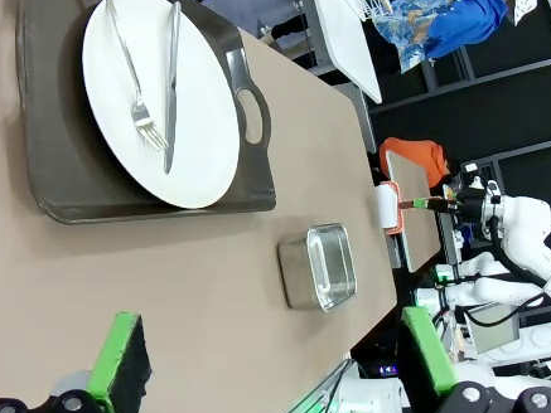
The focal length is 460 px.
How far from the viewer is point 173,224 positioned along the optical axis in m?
0.477

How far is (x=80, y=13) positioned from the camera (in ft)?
1.301

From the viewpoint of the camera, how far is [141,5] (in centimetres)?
46.4

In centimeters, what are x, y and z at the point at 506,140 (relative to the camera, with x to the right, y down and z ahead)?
(227.0, -63.7, 408.1)

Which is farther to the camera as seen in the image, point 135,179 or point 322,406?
point 322,406

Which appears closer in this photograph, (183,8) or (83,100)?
(83,100)

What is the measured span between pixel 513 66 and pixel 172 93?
448.8 centimetres

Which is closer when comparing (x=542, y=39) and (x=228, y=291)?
(x=228, y=291)

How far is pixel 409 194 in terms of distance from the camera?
2.256 m

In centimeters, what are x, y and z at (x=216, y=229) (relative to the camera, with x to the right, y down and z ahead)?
(-7.1, 2.8, 54.6)

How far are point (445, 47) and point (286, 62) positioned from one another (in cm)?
145.0

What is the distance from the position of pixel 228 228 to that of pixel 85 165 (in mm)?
231

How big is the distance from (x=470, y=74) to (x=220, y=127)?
4.365 metres

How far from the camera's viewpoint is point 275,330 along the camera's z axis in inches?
24.15

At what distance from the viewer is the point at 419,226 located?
2.369 m

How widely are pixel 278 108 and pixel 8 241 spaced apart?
0.569 m

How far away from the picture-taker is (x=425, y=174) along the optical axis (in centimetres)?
292.3

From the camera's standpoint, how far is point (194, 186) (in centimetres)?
49.3

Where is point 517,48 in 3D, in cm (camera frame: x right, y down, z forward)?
(244.1, -157.0, 396.8)

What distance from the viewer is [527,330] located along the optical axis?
3.879 m

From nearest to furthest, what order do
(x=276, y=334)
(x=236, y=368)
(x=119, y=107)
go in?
(x=119, y=107), (x=236, y=368), (x=276, y=334)

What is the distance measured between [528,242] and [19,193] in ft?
3.231

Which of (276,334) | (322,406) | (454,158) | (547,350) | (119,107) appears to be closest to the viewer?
(119,107)
